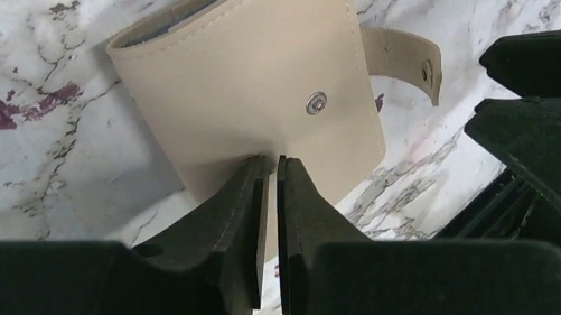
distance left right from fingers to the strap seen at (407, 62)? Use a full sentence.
Lining my fingers up with the strap seen at (407, 62) takes a sideways move of 4.9 cm right.
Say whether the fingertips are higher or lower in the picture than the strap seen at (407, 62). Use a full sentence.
In the picture, the fingertips appear lower than the strap seen at (407, 62).
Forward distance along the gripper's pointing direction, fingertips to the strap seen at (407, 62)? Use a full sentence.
The remaining forward travel before the fingers are even with the strap seen at (407, 62) is 3.8 cm.
